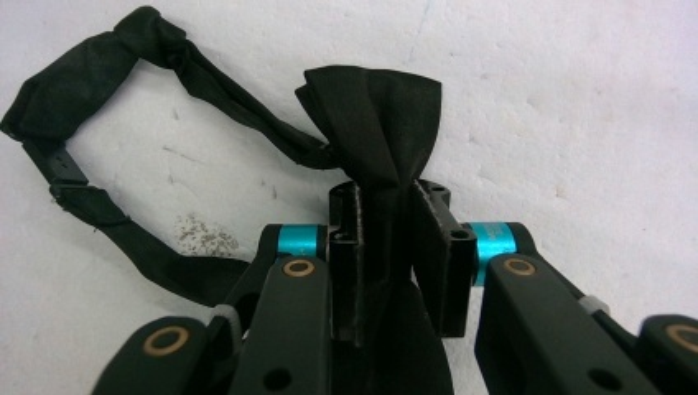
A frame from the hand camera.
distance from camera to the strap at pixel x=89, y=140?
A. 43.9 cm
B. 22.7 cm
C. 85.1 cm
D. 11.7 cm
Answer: D
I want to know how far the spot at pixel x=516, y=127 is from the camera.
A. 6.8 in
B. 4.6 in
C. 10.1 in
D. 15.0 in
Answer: B
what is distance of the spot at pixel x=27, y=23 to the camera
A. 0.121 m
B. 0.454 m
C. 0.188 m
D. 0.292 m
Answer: A
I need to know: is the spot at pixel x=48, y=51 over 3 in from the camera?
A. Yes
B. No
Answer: A
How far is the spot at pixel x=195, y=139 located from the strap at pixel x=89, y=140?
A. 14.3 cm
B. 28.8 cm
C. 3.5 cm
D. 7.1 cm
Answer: C
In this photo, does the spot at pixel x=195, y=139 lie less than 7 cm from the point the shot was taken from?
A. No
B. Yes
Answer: A
